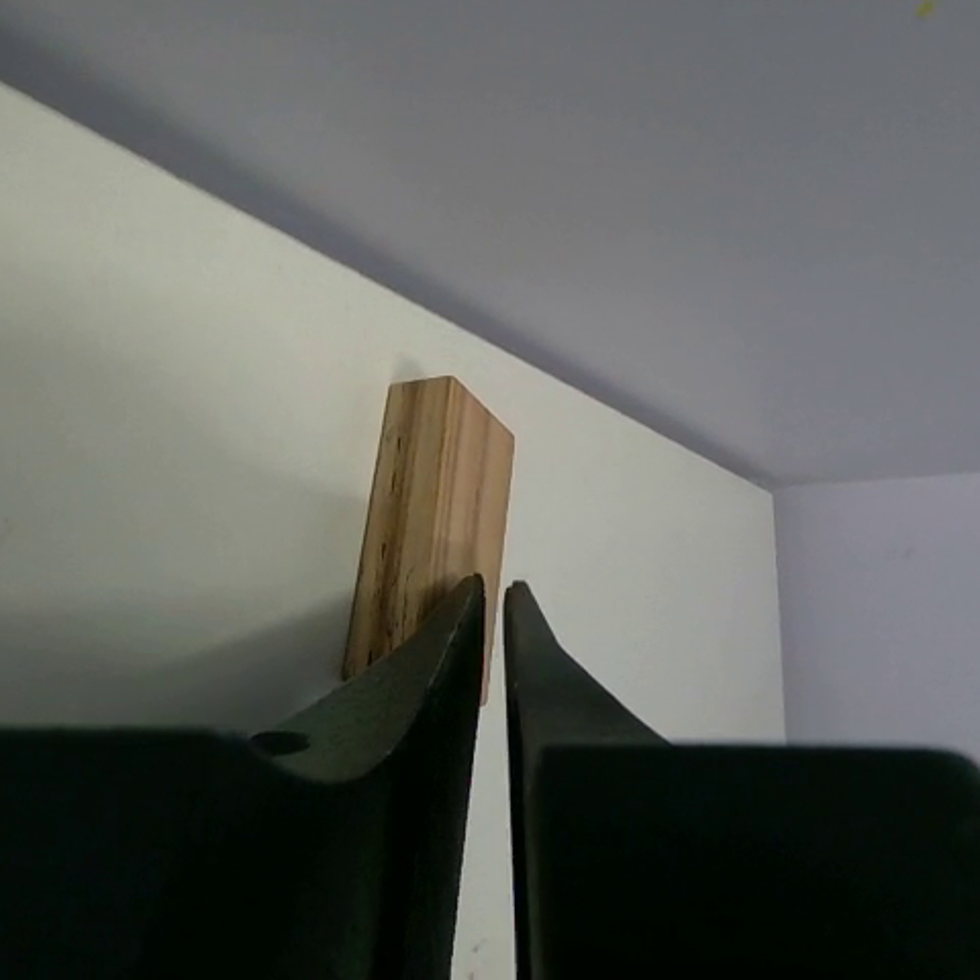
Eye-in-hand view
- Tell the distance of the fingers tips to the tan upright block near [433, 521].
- approximately 1.7 centimetres
